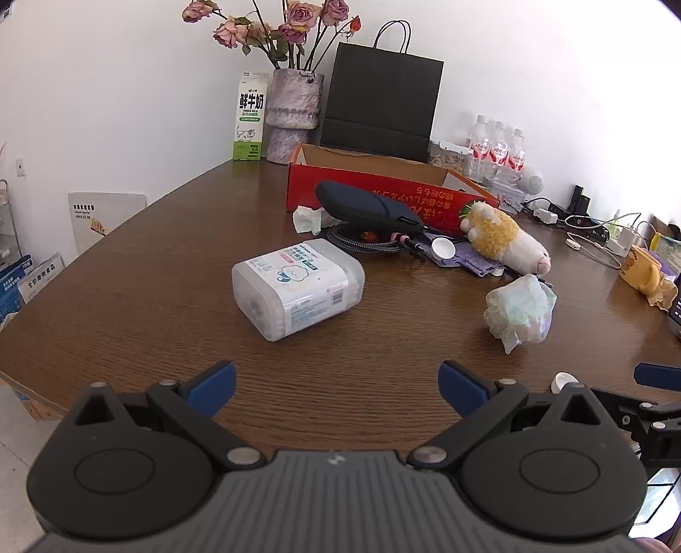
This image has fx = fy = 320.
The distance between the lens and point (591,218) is 76.4cm.
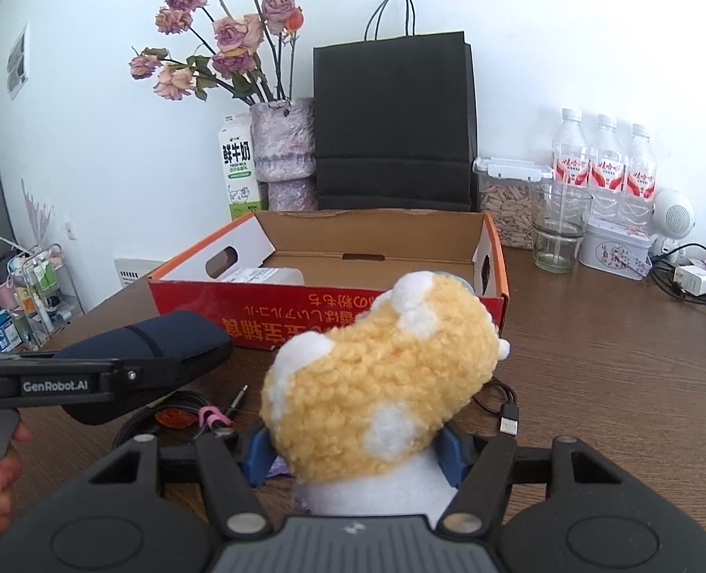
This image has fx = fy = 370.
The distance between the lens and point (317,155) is 59.1cm.
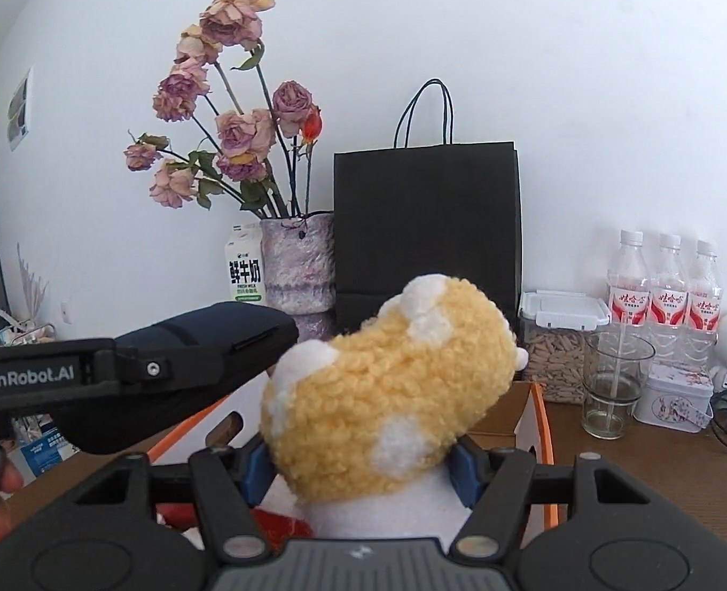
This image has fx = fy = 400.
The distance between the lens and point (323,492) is 9.6cm.
